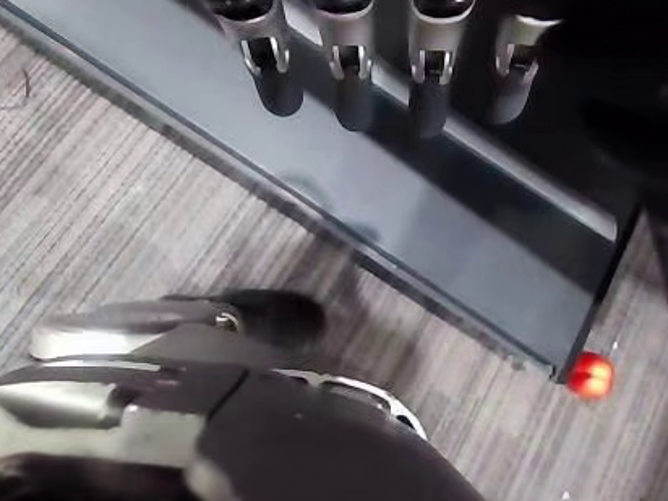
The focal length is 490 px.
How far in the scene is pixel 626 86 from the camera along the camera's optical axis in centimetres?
6.4

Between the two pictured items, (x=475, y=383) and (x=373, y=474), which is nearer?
(x=373, y=474)

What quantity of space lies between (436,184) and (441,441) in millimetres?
330

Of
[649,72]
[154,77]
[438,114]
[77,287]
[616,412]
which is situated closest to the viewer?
[649,72]

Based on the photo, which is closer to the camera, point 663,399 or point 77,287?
point 77,287

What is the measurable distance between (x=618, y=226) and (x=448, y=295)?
222mm

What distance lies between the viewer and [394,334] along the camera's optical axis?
62.2 cm

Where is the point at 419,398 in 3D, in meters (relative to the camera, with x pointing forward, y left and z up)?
(0.619, -0.109, -0.186)

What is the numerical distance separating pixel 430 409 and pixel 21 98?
58.8cm

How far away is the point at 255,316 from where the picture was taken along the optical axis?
23.70 inches

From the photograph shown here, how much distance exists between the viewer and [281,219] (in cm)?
61.9

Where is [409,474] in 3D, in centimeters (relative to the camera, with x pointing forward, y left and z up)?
(13.2, -2.1, -6.0)

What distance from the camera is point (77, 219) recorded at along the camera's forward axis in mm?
592

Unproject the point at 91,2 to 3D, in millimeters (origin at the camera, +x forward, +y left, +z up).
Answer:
(479, 214, 223)

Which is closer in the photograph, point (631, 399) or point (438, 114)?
point (438, 114)

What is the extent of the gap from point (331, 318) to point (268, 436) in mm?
476

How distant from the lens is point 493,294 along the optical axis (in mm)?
504

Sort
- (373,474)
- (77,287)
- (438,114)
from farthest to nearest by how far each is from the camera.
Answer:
(77,287) > (438,114) > (373,474)

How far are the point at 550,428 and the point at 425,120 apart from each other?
0.606m

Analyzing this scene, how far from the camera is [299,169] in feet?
1.618

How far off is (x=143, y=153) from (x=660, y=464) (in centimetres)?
79.4

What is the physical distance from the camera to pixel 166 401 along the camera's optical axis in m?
0.156

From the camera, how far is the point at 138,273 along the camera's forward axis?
59.4cm
